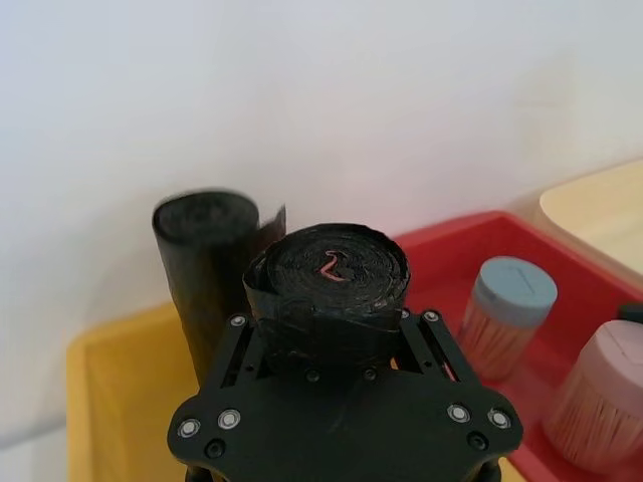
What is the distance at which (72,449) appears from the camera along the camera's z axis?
0.608 feet

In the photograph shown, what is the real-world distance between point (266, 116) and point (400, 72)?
0.10 meters

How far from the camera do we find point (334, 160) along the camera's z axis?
269mm

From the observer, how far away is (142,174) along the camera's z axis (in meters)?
0.22

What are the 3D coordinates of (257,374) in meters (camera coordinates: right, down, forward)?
(-0.022, 0.046, 0.139)

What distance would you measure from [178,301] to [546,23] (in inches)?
12.94

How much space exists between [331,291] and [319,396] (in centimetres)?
3.2

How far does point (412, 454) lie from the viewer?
0.10 metres

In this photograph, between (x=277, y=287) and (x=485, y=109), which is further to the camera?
(x=485, y=109)

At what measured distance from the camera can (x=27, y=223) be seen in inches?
8.02

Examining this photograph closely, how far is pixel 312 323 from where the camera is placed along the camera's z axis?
12.2 centimetres

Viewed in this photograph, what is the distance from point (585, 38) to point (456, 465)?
0.38 m

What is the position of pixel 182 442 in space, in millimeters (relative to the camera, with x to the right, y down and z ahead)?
(-36, 53, 104)

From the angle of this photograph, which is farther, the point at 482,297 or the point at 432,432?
the point at 482,297

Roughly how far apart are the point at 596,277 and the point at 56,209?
372 millimetres

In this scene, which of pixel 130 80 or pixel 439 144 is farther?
pixel 439 144

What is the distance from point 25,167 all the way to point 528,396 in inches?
13.75

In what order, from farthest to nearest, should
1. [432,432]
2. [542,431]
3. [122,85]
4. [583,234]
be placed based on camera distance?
[583,234] → [542,431] → [122,85] → [432,432]

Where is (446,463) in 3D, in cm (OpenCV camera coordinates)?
(3.2, 5.6, 10.0)

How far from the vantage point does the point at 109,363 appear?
0.25 m

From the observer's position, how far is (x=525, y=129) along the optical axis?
35.3 cm

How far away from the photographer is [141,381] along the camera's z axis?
0.27 meters

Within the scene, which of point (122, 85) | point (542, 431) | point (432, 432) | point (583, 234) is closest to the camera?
point (432, 432)
